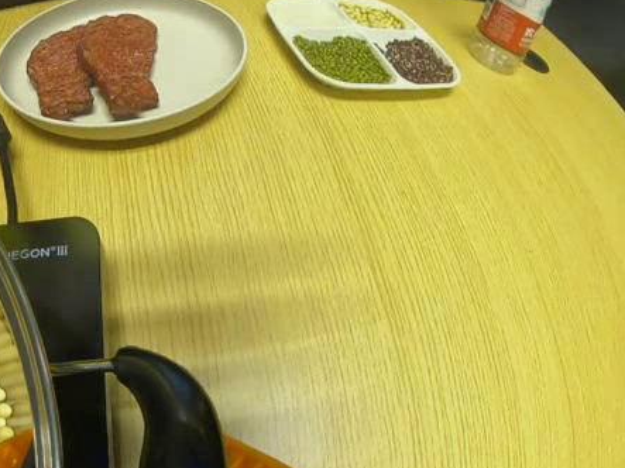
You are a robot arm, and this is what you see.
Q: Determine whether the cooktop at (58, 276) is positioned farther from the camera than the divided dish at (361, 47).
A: No
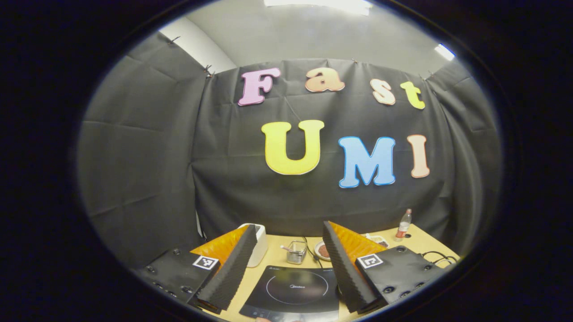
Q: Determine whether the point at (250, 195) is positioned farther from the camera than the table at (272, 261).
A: Yes
